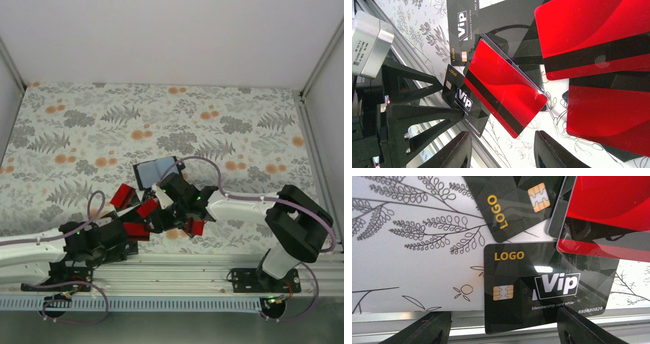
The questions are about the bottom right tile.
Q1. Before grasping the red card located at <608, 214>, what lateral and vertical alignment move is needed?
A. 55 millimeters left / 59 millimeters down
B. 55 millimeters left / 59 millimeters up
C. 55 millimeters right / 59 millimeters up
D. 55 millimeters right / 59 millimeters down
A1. C. 55 millimeters right / 59 millimeters up

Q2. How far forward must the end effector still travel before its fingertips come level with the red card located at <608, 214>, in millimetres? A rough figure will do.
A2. 12 millimeters

